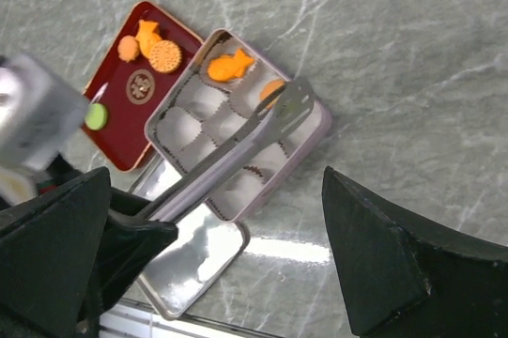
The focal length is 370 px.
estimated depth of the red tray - 0.593 m
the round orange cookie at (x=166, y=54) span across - 0.048 m
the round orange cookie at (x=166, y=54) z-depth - 0.542 m
